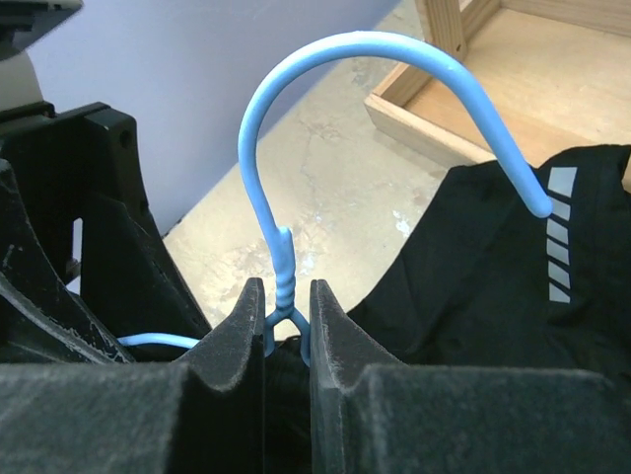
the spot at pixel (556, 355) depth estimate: 36.9 cm
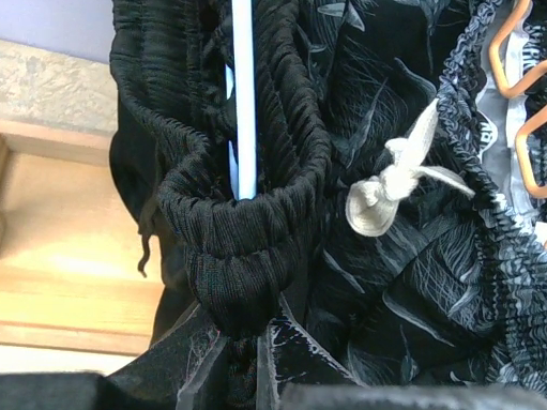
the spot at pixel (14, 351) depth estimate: 40.5 cm
